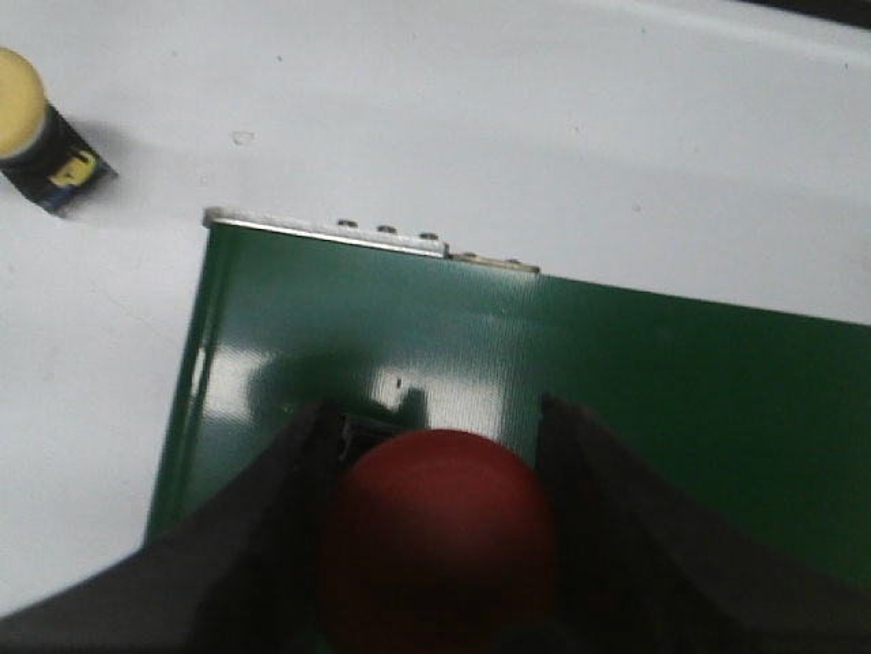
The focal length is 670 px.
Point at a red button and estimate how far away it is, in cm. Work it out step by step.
Location: (438, 525)
Edges: (317, 541), (554, 541)
Size in pixels = 554 - 317 = 237 px
Physical size ≈ 3.7 cm
Distance from the camera = focal length × physical size / size in pixels = 670 × 3.7 / 237 = 10.5 cm
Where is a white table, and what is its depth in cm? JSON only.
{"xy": [478, 109], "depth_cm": 30.6}
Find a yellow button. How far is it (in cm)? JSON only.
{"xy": [29, 126], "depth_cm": 20.9}
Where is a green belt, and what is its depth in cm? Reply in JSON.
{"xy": [653, 395], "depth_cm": 22.9}
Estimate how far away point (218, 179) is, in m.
0.284
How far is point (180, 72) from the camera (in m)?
0.288
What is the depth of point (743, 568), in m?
0.070
